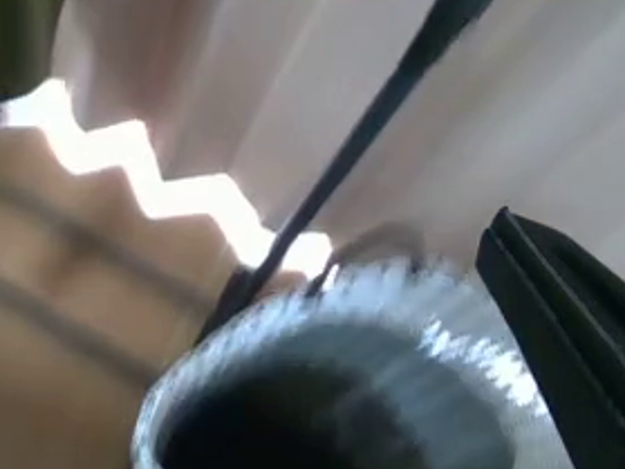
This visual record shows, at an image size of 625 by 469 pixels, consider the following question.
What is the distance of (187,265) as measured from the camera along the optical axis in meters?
1.164

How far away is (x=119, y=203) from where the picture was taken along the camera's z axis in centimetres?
115.8

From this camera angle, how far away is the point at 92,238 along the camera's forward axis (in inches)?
44.04

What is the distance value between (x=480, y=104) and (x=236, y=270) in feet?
1.440

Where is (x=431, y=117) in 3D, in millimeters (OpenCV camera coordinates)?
(158, -161, 1077)

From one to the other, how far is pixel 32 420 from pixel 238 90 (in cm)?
57.4

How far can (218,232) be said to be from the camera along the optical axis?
120.7cm

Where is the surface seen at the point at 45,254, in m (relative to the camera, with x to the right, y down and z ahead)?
(-0.412, 0.030, 1.084)

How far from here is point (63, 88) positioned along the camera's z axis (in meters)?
1.176

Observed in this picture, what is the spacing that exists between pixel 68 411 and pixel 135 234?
0.300 m

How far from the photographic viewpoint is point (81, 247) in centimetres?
110.8

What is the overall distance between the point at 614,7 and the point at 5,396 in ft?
2.949

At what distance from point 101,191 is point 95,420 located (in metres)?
0.366

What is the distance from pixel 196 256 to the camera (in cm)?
117.4

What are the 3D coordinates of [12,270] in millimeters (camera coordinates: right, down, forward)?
(-456, 53, 1056)

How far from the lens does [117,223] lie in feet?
3.752

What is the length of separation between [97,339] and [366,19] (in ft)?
1.922

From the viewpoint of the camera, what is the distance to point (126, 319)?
1.097 metres
